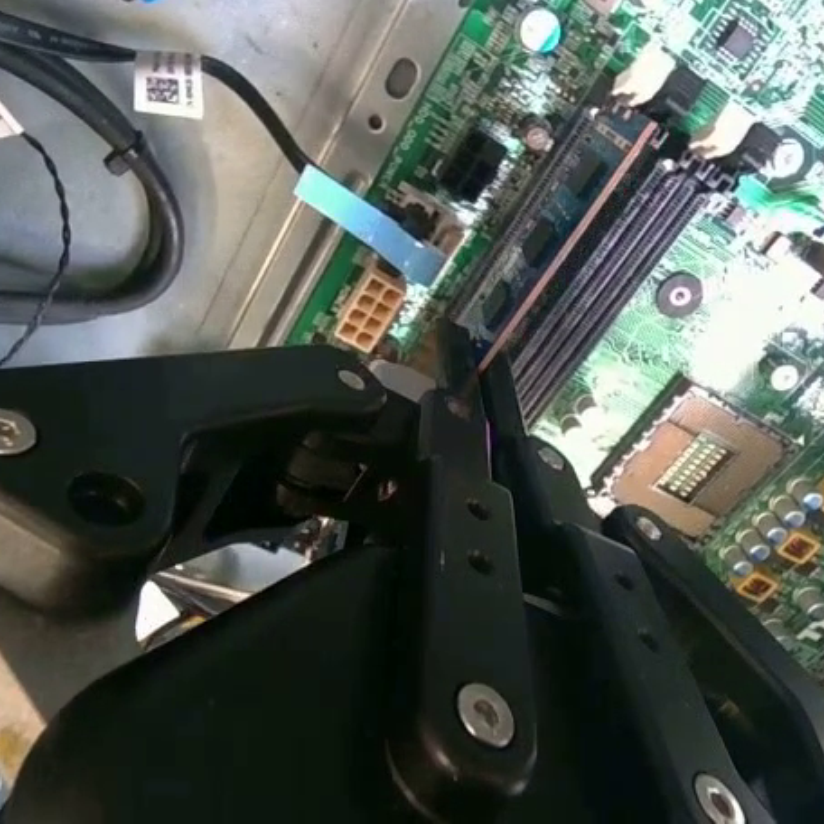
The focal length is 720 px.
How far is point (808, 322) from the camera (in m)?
0.18
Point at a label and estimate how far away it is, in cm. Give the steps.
Location: (168, 78)
Endpoints: (134, 84), (201, 84)
Apparent span = 201 - 134 = 67 px
Physical span ≈ 1.3 cm
Depth = focal length × physical span / apparent span = 720 × 1.3 / 67 = 14.0 cm
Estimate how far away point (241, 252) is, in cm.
18.5
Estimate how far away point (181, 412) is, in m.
0.09
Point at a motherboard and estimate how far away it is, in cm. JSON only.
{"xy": [707, 183], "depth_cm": 15.3}
